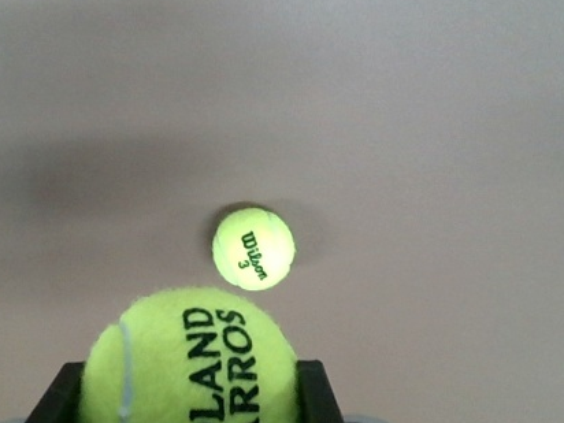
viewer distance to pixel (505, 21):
0.427 m.
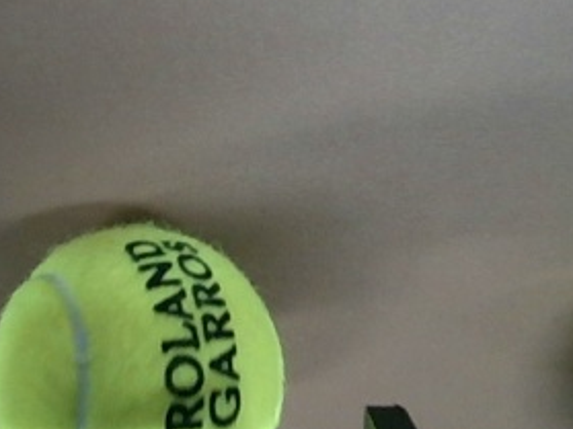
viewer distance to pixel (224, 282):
0.173 m.
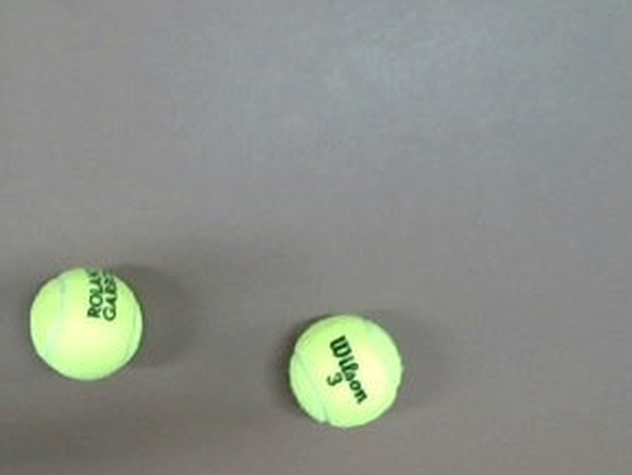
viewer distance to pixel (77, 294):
0.481 m.
